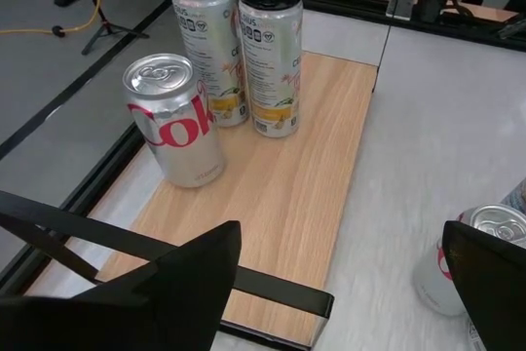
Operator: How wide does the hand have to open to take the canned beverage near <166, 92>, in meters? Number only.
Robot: 0.060
